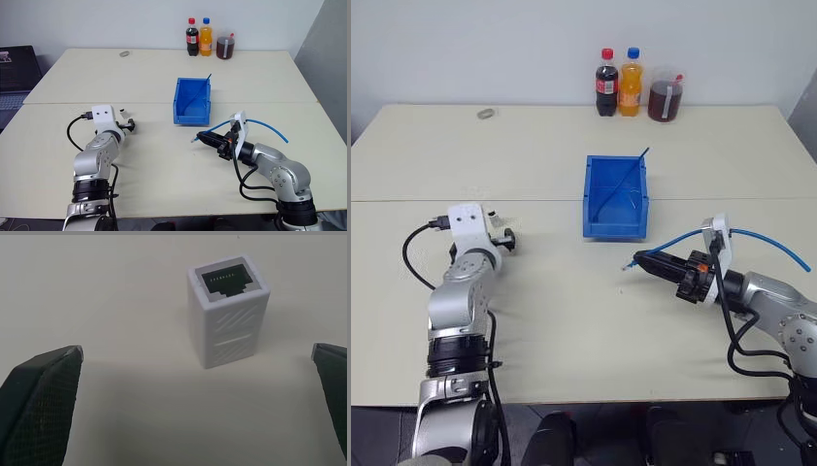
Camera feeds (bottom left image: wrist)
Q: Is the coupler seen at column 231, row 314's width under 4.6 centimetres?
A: Yes
